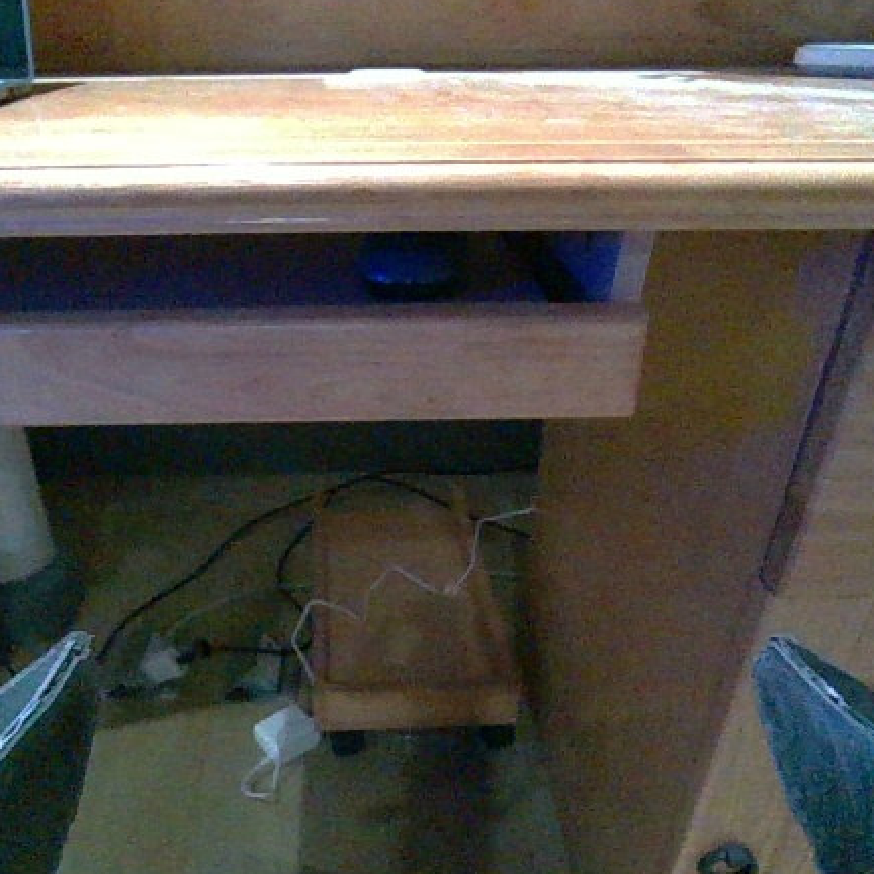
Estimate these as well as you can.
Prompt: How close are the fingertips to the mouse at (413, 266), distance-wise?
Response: 29.2 centimetres.

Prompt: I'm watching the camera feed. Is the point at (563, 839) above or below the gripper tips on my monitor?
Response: Below.

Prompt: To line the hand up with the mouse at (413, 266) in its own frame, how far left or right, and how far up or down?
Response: Right: 1.8 centimetres and down: 2.7 centimetres.

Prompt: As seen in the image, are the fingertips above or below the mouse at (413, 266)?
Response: Below.

